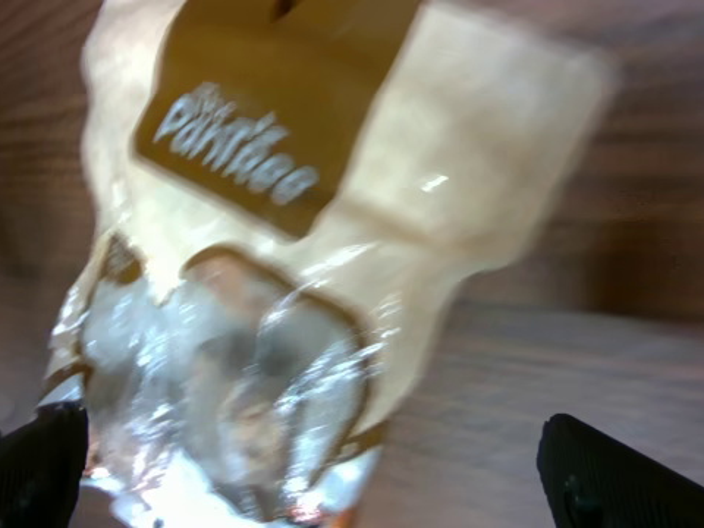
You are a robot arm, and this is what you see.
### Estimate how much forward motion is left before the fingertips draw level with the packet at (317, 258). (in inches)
The remaining forward travel before the fingers are even with the packet at (317, 258) is 2.2 in.

